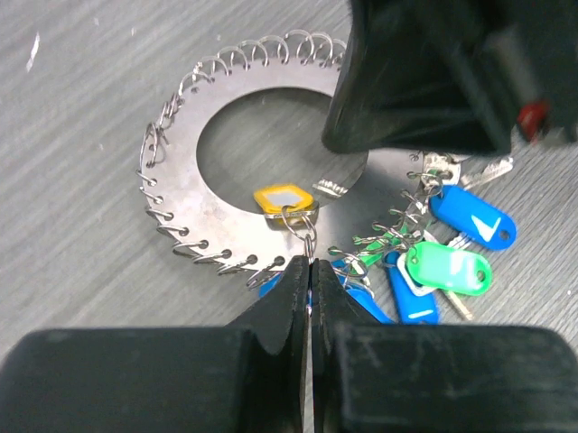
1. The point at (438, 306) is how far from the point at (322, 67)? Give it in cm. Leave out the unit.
14.3
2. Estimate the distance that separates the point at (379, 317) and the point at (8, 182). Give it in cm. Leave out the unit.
21.8
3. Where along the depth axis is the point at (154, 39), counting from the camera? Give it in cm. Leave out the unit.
24.7
